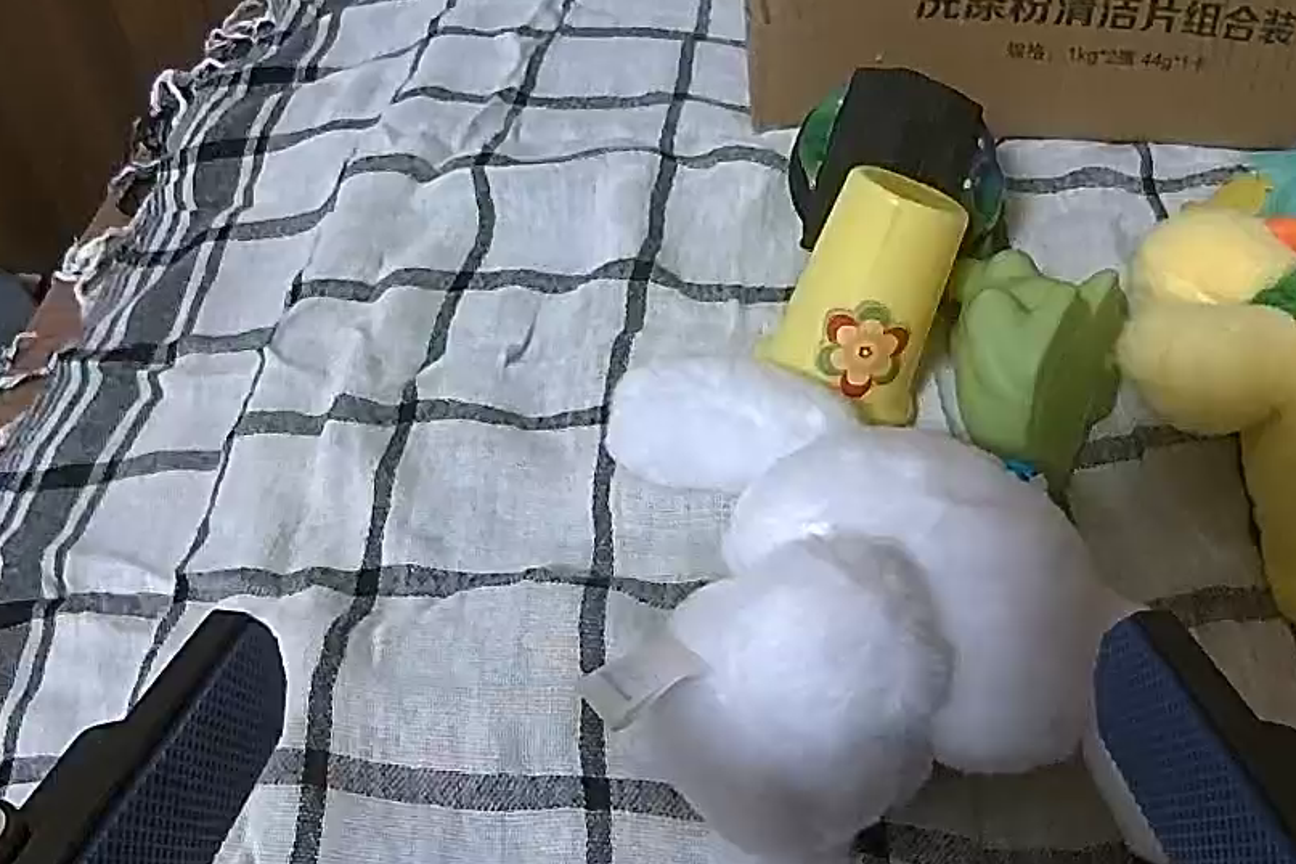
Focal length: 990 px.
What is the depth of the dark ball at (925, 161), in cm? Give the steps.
Physical size ≈ 5.7 cm
Edge pixels: (789, 156), (999, 164)
Size in the image = √((999 − 789)² + (164 − 156)²) = 210 px
Depth = focal length × physical size ÷ size in the image = 990 × 5.7 ÷ 210 = 26.9 cm
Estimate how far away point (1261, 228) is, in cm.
21.5
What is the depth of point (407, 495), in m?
0.239
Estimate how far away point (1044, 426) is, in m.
0.211
